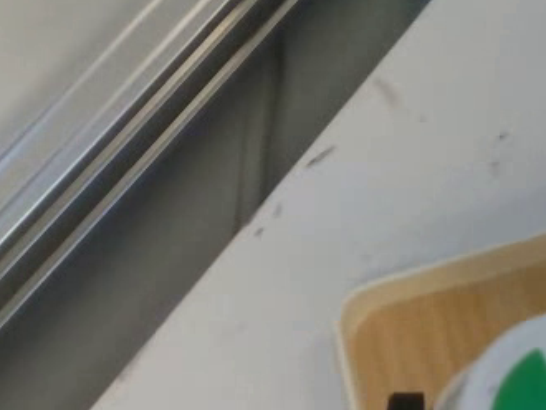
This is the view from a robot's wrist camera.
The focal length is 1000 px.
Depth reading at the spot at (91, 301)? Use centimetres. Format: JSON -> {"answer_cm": 67.1}
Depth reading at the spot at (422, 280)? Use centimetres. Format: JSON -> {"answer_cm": 47.6}
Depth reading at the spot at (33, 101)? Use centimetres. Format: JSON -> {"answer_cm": 64.7}
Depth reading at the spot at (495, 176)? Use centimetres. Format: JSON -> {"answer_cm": 50.8}
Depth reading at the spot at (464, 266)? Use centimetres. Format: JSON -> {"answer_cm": 47.1}
